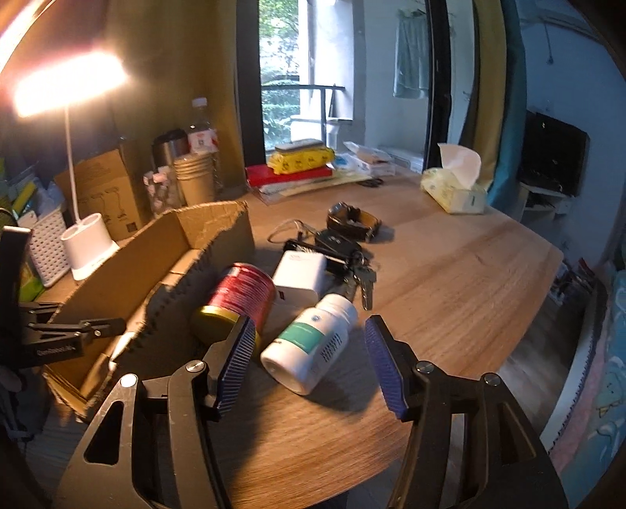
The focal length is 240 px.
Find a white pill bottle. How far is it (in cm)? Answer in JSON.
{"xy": [303, 352], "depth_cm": 14.5}
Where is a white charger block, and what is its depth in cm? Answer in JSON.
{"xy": [298, 276], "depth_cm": 22.7}
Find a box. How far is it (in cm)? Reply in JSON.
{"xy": [183, 249], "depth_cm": 30.8}
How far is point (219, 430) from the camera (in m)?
0.13
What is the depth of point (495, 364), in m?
0.15
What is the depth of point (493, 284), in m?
0.23
